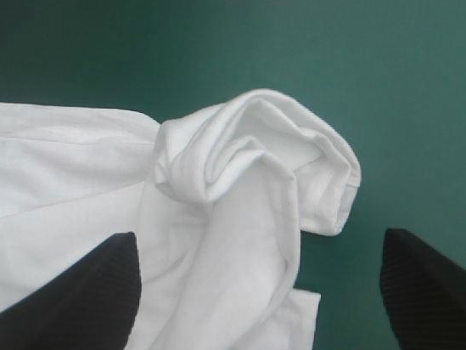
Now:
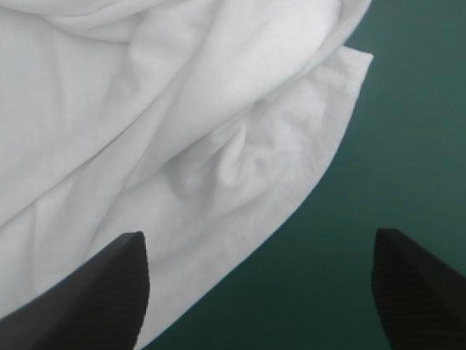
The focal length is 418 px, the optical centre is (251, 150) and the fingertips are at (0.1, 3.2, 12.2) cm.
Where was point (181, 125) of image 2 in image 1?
out of view
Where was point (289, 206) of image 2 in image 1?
out of view
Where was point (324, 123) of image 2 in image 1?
out of view
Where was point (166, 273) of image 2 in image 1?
out of view
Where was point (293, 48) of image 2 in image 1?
[248, 305]
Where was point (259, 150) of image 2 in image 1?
out of view
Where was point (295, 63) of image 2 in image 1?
[254, 313]
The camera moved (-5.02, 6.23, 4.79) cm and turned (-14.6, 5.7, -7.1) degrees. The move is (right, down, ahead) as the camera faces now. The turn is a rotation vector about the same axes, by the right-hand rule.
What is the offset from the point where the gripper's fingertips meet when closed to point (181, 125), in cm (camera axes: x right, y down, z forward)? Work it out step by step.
Same point in image 1: out of view, so can't triangulate
Depth by eye ≈ 19.0 cm
Right of the camera = (x - centre x) · depth / focal length = (181 - 251) · 19.0 / 418 = -3.2 cm
Down from the camera = (y - centre y) · depth / focal length = (125 - 150) · 19.0 / 418 = -1.1 cm
From the fingertips = (right, down, depth) - fingertips = (-3.2, -1.1, 19.0) - (0.1, 3.2, 12.2) = (-3.3, -4.3, 6.8) cm
Is that point where the fingertips would close? no
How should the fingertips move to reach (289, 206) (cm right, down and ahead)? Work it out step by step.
Same point in image 1: out of view, so can't triangulate
Depth by eye ≈ 20.5 cm
Right of the camera = (x - centre x) · depth / focal length = (289 - 251) · 20.5 / 418 = 1.9 cm
Down from the camera = (y - centre y) · depth / focal length = (206 - 150) · 20.5 / 418 = 2.7 cm
From the fingertips = (right, down, depth) - fingertips = (1.9, 2.7, 20.5) - (0.1, 3.2, 12.2) = (1.8, -0.5, 8.3) cm
Is that point where the fingertips would close? no
